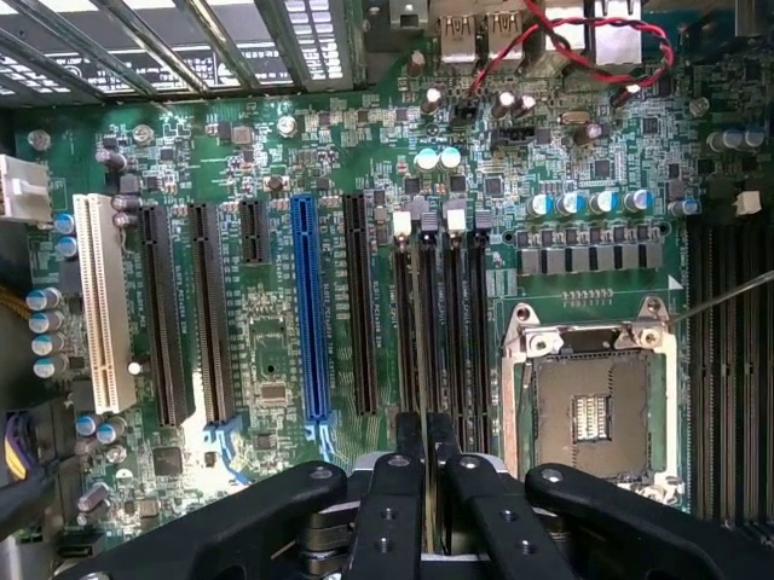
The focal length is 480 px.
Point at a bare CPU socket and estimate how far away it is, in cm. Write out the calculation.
Pixel: (593, 404)
Opposite edges: (536, 415), (646, 415)
Size in the image = 646 - 536 = 110 px
Physical size ≈ 4.8 cm
Depth = focal length · physical size / size in the image = 480 · 4.8 / 110 = 20.9 cm
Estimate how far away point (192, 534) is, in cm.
8.0
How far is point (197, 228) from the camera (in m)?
0.186
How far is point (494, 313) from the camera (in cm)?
20.1
